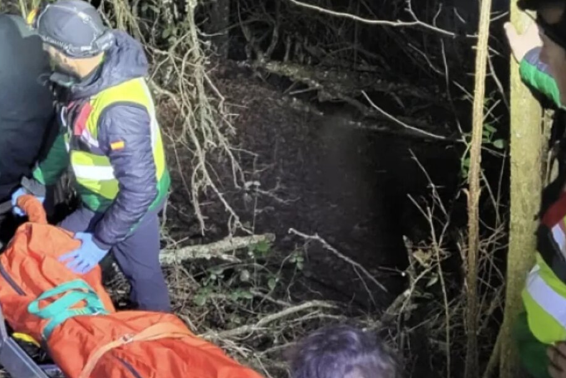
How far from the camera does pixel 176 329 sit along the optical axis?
2575 millimetres

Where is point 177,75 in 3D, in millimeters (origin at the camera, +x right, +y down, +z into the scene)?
(-615, -663, 4853)

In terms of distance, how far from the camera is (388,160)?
21.8 ft

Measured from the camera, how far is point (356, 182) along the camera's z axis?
6.40 m

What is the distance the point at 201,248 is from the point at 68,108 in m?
1.82

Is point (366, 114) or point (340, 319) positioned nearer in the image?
point (340, 319)

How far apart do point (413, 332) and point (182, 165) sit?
2614 mm

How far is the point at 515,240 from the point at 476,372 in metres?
0.72

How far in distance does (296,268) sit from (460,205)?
123 centimetres

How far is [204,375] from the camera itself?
2.30m

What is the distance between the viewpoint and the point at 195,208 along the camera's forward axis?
207 inches

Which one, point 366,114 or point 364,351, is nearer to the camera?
point 364,351

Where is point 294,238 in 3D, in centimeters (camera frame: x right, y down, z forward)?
(8, 32, 539)

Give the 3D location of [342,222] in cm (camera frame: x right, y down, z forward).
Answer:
(41, 23, 577)

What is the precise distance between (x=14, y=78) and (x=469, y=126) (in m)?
3.99

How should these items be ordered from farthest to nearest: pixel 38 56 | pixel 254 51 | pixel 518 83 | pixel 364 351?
pixel 254 51, pixel 38 56, pixel 518 83, pixel 364 351

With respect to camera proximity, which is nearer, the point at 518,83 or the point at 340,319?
the point at 518,83

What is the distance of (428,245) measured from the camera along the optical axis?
16.3ft

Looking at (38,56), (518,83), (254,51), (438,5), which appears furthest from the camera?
(254,51)

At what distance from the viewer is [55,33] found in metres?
2.87

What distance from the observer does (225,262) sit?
4.81 m

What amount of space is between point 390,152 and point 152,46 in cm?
246

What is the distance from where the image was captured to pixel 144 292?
11.4 feet
